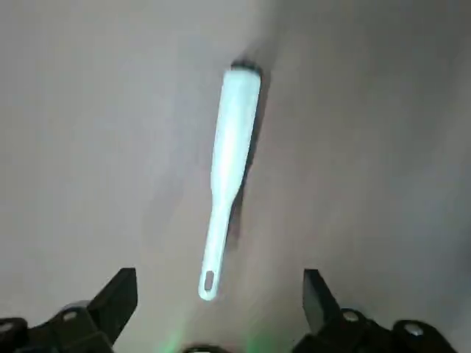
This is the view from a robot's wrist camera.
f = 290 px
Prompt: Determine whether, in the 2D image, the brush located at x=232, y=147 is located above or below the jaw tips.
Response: Above

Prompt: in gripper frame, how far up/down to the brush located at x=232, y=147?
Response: 2.6 in up

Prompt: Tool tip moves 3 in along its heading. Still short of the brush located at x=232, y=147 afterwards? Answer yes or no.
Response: Yes

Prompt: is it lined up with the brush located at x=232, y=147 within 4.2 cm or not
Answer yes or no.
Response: No

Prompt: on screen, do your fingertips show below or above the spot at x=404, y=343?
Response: Above

